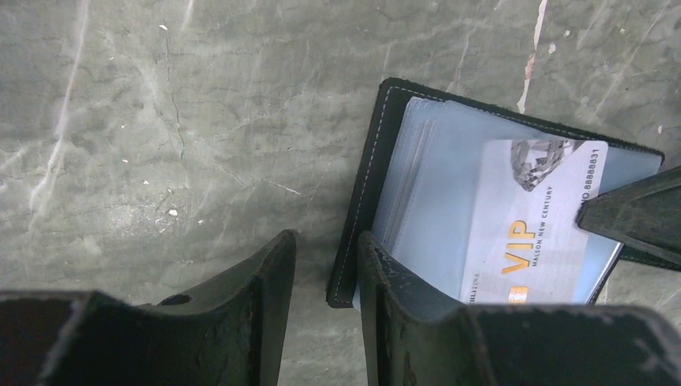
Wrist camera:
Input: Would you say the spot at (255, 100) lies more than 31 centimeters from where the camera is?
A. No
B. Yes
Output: A. No
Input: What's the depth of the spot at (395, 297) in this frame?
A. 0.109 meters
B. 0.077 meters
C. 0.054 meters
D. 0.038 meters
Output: B. 0.077 meters
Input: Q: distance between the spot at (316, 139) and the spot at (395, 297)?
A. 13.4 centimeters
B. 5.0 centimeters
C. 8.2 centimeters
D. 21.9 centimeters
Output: C. 8.2 centimeters
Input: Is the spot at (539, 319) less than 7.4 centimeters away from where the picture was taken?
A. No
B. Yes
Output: B. Yes
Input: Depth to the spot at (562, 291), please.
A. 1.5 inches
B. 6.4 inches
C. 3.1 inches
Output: B. 6.4 inches
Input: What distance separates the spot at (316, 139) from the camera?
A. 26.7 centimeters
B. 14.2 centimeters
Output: B. 14.2 centimeters
